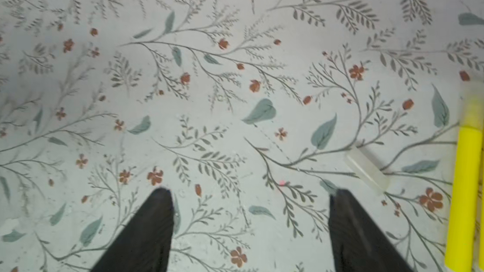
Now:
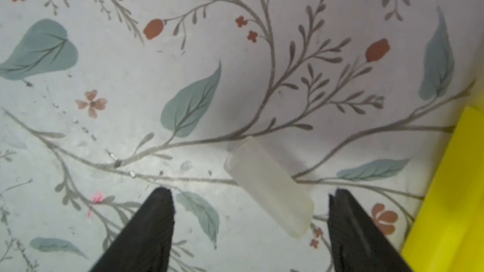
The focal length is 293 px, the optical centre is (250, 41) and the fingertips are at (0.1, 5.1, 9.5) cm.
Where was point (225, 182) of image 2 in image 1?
[343, 173]
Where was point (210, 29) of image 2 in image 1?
[330, 99]
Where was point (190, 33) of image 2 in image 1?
[322, 101]
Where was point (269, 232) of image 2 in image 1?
[371, 201]
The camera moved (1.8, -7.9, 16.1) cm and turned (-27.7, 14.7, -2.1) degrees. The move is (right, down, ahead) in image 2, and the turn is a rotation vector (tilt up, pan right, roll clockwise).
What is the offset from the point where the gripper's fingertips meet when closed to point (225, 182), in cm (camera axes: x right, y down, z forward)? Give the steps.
In image 1: (343, 173)
Lens distortion: small
Without the rotation = (343, 173) rotated by (27.7, -14.7, 2.1) degrees = (257, 22)
Parallax in y = 22 - 182 = -160 px
Pixels from centre = 22 - 41 = -19 px
Depth = (focal length × move down - pixels from centre × move ahead) / parallax = (293 × (-7.9) - (-19) × 16.1) / (-160) = (-2314.7 - (-305.9)) / (-160) = -2008.8 / (-160) = 12.6 cm
Right of the camera ≈ -1.1 cm
Down from the camera ≈ 5.6 cm
Offset = (right, down, depth) - fingertips = (-1.1, 5.6, 12.6) - (0.1, 5.1, 9.5) = (-1.2, 0.5, 3.1) cm
Between the fingers? no
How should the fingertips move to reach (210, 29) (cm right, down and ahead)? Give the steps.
In image 1: (330, 99)
Lens distortion: small, but non-square pixels can throw off triangulation
Estimated depth ≈ 11.1 cm
Right of the camera = (x - centre x) × depth / focal length = (210 - 250) × 11.1 / 293 = -1.5 cm
Down from the camera = (y - centre y) × depth / focal length = (29 - 41) × 11.1 / 293 = -0.5 cm
Offset = (right, down, depth) - fingertips = (-1.5, -0.5, 11.1) - (0.1, 5.1, 9.5) = (-1.6, -5.6, 1.6) cm
Between the fingers? no
